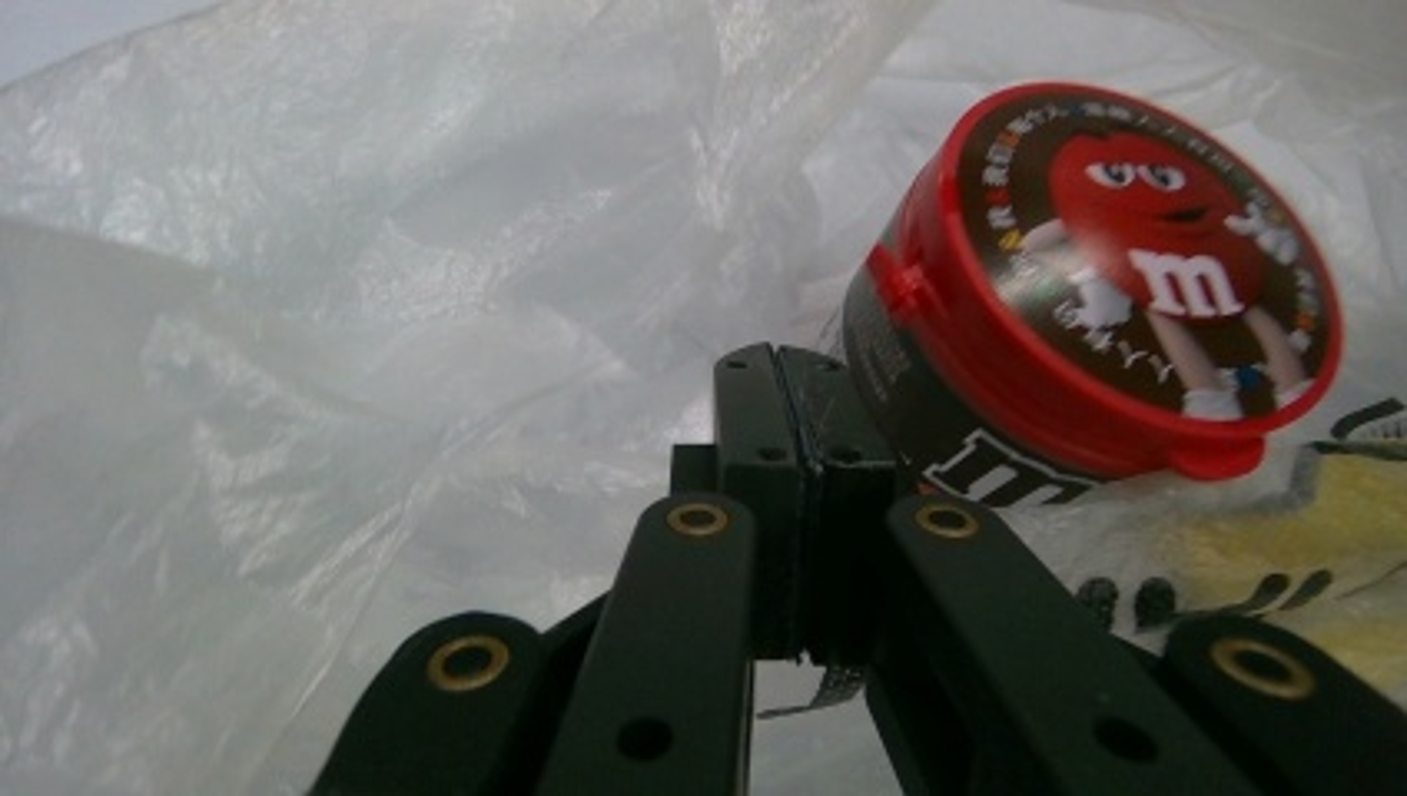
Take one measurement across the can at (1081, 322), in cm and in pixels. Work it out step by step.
Real size ~ 6.0 cm
Endpoints: (909, 193), (1259, 456)
Apparent size = sqrt((1259 - 909)**2 + (456 - 193)**2) = 438 px
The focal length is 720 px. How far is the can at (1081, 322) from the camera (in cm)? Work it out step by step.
Distance from the camera = focal length * real size / apparent size = 720 * 6.0 / 438 = 9.9 cm
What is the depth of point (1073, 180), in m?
0.103
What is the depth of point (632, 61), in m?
0.218
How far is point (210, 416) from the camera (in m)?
0.154
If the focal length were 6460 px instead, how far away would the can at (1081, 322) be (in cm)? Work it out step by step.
Distance from the camera = focal length * real size / apparent size = 6460 * 6.0 / 438 = 88.5 cm
